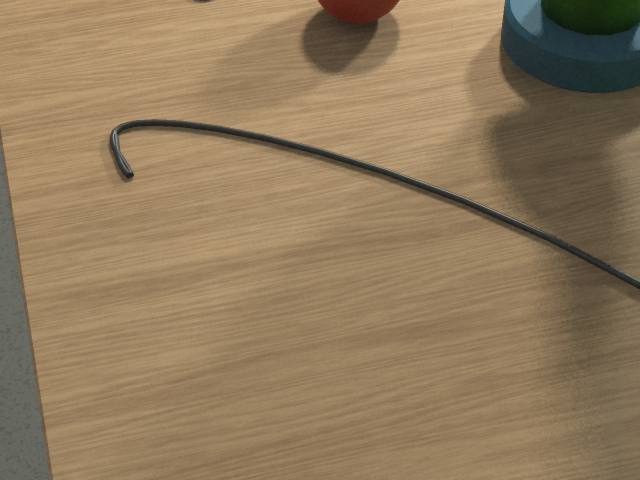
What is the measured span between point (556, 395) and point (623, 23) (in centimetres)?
33.1

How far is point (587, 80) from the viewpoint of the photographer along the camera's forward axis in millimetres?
911

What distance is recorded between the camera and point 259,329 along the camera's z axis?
752 mm

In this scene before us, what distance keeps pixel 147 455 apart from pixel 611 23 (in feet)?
1.550

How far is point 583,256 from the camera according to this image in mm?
793

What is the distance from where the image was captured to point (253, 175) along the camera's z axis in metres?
0.856

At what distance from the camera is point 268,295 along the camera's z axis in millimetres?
773

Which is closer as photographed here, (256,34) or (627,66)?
(627,66)

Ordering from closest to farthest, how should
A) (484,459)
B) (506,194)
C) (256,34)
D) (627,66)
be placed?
(484,459) < (506,194) < (627,66) < (256,34)

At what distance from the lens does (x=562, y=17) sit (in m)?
0.919

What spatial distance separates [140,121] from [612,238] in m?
0.341

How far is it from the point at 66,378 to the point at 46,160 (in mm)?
202

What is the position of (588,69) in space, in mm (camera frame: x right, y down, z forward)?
(196, -125, 905)

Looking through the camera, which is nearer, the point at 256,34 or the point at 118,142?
the point at 118,142

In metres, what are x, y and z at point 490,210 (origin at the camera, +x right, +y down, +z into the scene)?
(0.113, -0.020, 0.823)

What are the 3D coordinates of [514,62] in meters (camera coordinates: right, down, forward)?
(0.148, -0.135, 0.944)

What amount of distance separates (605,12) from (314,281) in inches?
12.21

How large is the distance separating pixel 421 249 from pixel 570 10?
23.7cm

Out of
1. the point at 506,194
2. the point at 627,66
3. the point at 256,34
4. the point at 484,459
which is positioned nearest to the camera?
the point at 484,459

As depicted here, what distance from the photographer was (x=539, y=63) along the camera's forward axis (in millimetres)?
921

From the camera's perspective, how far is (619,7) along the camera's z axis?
901 millimetres

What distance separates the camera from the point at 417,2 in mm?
1011

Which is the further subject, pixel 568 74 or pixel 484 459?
pixel 568 74
